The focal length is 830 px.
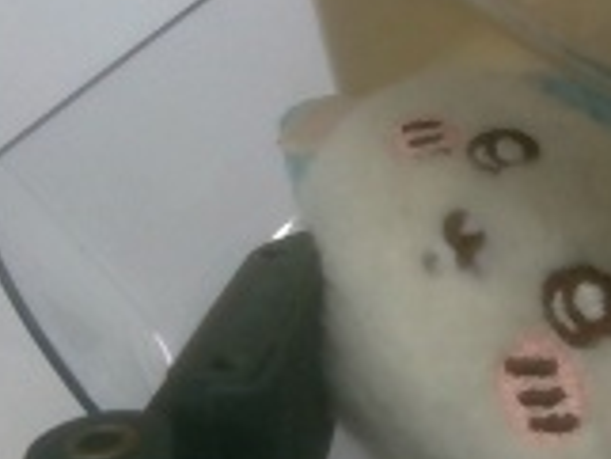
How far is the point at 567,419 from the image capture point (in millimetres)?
68

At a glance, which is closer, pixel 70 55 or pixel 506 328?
pixel 506 328

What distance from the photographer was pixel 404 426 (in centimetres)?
7.4

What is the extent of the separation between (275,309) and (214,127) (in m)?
0.156

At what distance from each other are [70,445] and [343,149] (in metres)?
0.039

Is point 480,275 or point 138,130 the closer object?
point 480,275

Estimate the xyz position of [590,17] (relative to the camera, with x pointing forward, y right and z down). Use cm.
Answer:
(19.8, 7.1, -5.3)

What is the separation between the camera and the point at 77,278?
21.5 centimetres

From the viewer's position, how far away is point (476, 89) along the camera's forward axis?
0.283ft

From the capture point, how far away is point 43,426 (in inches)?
7.80

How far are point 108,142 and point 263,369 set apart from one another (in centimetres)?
17.4

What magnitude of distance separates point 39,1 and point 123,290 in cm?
10.5

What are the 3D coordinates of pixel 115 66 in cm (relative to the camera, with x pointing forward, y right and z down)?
(24.6, -5.2, -4.6)

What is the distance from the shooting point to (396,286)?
7.6cm

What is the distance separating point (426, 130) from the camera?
82 millimetres

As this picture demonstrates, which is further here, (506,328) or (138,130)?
(138,130)

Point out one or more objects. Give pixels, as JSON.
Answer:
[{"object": "clear drawer", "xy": [92, 256]}]

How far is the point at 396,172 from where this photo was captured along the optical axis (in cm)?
8.1
